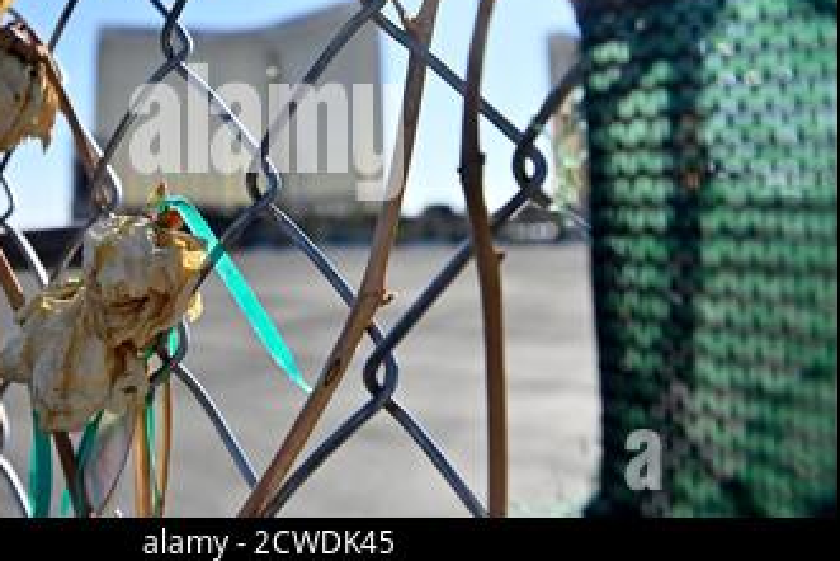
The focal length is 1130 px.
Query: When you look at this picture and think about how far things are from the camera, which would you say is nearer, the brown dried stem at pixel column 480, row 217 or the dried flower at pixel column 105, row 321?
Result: the brown dried stem
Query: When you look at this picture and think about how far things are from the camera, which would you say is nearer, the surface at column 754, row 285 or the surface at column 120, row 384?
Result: the surface at column 754, row 285
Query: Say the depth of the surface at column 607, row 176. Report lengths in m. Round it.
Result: approx. 0.24 metres
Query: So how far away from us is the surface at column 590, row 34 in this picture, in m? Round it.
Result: approx. 0.24 metres
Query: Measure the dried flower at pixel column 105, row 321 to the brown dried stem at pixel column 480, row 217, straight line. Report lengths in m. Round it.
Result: approx. 0.11 metres
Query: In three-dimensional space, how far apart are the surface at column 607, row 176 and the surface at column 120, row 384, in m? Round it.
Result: approx. 0.14 metres
